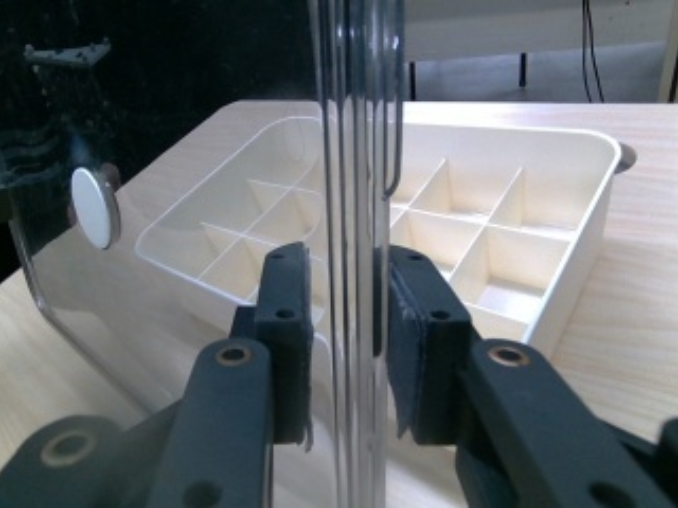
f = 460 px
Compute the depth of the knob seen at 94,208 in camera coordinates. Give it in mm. 234 millimeters.
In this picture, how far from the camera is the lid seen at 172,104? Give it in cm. 17.9 centimeters.
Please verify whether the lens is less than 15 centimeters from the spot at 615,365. No.
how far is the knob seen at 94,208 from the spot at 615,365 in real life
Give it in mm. 293 millimeters.
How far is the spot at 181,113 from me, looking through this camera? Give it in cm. 17.8 centimeters.
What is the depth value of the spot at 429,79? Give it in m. 2.009 meters.
